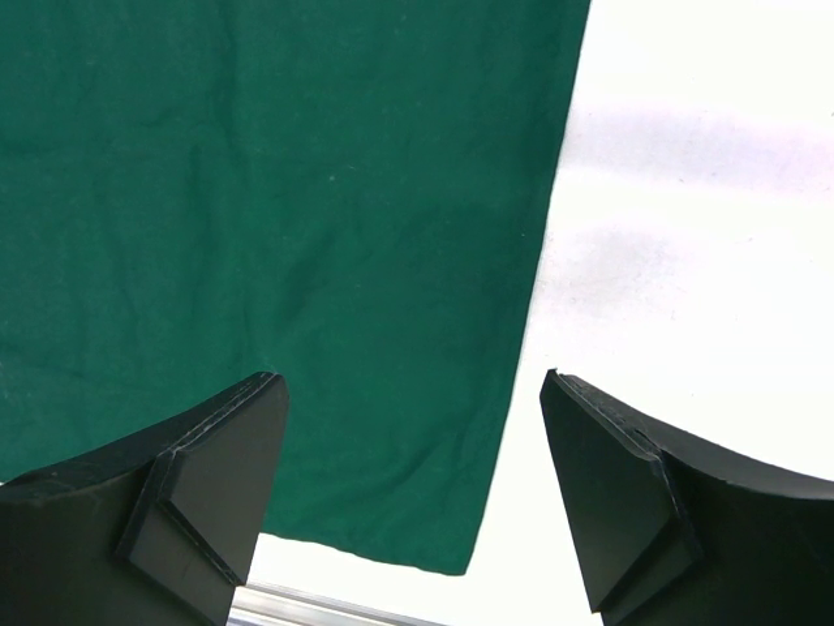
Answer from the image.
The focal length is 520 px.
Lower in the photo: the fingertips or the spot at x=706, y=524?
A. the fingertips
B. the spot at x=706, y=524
B.
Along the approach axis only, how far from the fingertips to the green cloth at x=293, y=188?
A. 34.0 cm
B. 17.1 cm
B.
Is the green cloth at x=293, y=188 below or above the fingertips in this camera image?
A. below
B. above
B.
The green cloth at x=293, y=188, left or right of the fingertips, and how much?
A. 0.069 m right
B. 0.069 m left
B.
